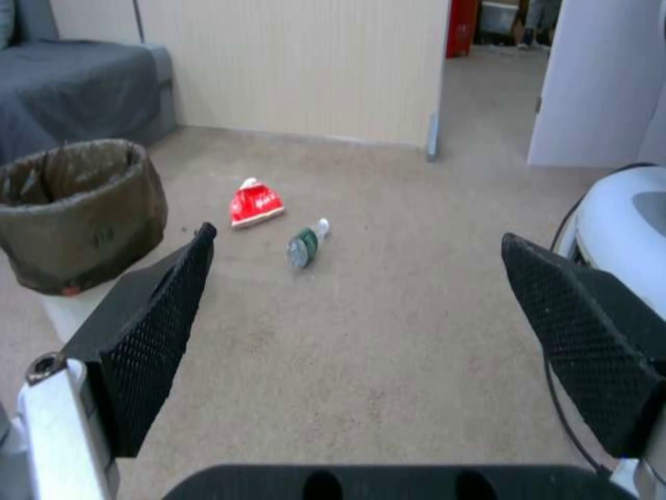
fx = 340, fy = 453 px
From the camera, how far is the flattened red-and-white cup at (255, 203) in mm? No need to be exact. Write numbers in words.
One thousand sixteen millimetres.

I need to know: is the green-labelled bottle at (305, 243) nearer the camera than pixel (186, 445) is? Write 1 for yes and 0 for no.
0

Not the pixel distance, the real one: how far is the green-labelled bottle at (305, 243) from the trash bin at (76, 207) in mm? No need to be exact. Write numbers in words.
Four hundred fifty-six millimetres.

